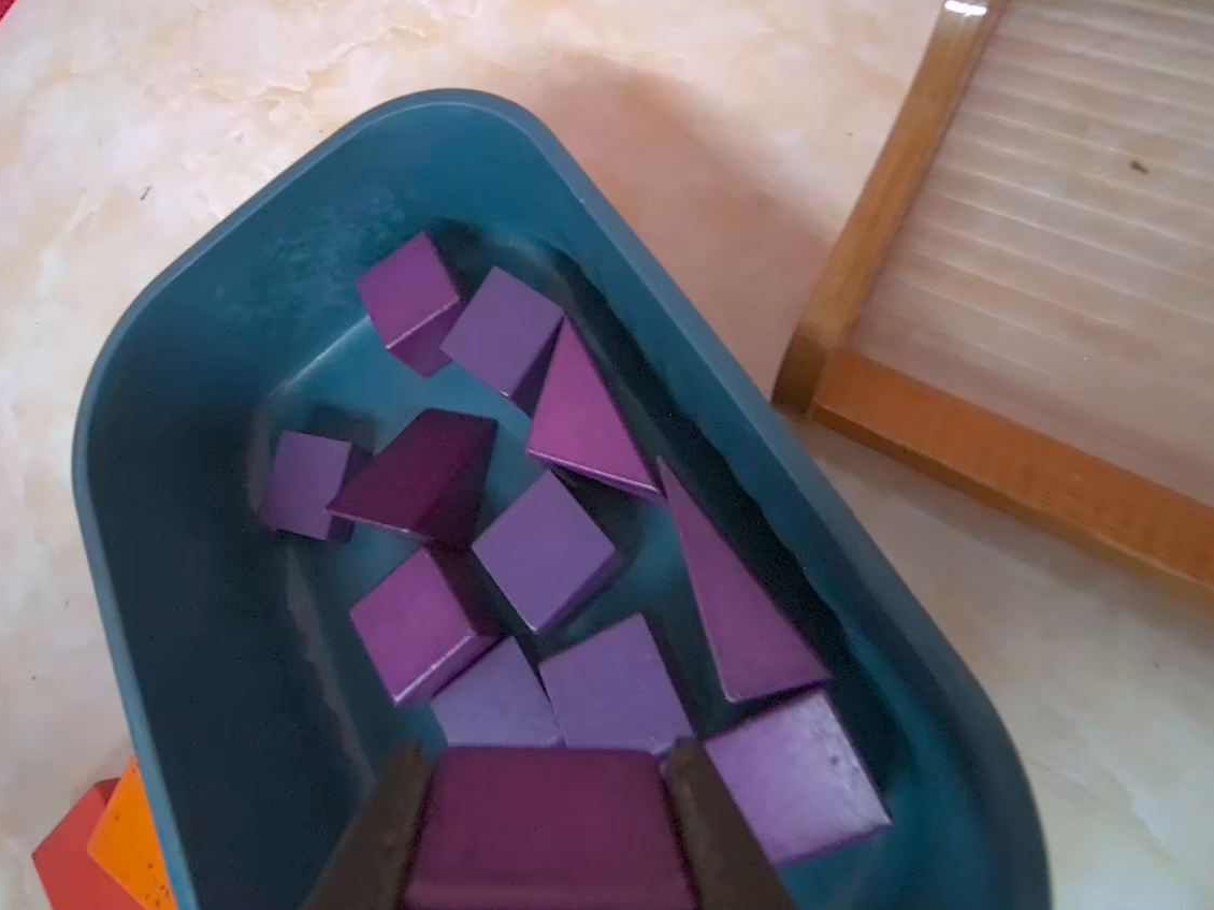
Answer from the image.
The physical width of the matte dark-purple cube near column 545, row 549 comes out to 3.0 centimeters.
Of the matte dark-purple cube near column 545, row 549 and the purple cube near column 788, row 764, the lower depth value goes to the purple cube.
Of the shallow teal plastic bin near column 244, row 352 and the purple brick near column 616, row 702, the more distant from the viewpoint is the shallow teal plastic bin.
